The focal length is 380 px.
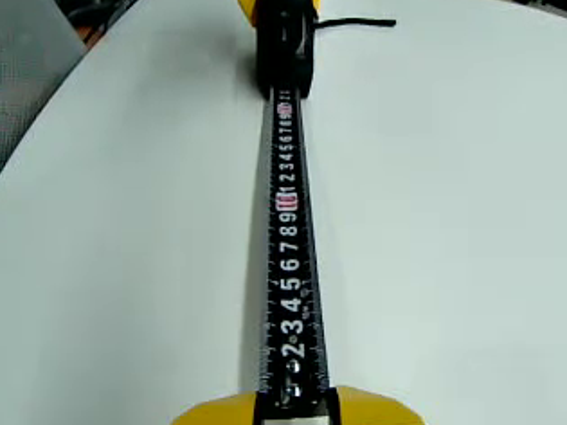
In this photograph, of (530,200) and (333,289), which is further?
(530,200)

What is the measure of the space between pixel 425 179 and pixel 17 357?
10.47 inches

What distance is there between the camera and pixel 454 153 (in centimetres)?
25.4

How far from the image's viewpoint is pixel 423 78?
0.328m

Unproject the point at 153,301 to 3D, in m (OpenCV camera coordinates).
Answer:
(-0.065, 0.044, 0.179)

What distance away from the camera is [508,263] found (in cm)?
19.1

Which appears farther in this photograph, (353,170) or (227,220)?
(353,170)

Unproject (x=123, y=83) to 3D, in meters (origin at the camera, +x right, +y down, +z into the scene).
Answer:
(-0.153, -0.122, 0.325)

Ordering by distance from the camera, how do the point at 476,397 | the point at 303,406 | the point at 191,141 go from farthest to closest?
the point at 191,141
the point at 476,397
the point at 303,406

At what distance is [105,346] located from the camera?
162 mm

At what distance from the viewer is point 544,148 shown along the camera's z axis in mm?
264

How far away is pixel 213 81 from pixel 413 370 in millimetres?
275

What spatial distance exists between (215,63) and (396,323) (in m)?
0.285

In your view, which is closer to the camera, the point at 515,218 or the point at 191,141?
the point at 515,218

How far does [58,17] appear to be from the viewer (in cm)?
35.3

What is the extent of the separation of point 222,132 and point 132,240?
4.18 inches

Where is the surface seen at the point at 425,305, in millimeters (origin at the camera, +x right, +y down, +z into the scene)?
(71, 47, 177)

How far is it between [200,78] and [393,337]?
0.883 ft

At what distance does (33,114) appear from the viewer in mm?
325

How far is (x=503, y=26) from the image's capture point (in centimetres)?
47.1

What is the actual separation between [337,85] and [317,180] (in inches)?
4.78

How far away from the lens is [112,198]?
0.741 feet

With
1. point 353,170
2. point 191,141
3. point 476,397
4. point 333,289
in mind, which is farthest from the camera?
point 191,141
